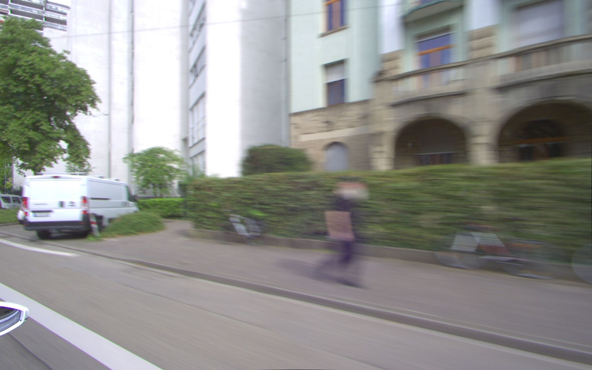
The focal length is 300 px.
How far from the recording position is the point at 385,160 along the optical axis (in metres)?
10.7

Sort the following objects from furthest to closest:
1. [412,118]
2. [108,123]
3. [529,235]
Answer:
[108,123] → [412,118] → [529,235]

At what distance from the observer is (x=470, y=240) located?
5.63 metres

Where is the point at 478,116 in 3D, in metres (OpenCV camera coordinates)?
(5.46, -2.15, 9.06)

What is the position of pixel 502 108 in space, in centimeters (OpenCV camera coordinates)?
(596, -227, 876)

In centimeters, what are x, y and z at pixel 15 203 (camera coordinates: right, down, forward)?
(-1935, 87, 2085)

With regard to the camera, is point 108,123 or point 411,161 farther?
point 108,123

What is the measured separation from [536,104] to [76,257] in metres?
12.9

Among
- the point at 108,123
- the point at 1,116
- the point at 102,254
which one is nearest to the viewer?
the point at 102,254

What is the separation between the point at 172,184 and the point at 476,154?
61.4 ft

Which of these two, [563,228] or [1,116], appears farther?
[1,116]

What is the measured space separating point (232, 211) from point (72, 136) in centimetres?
1597

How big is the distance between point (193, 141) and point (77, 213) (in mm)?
14250

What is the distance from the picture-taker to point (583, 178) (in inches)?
192

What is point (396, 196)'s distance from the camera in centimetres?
657

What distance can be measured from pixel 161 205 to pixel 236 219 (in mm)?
12240

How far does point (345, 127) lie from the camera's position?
1369cm

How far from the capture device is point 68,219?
34.9 feet

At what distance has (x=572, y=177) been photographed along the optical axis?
16.2 ft

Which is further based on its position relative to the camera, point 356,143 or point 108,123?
point 108,123

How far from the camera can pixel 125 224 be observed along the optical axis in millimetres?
11783

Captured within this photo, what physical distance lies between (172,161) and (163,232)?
988 centimetres

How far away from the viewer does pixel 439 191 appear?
6.07m
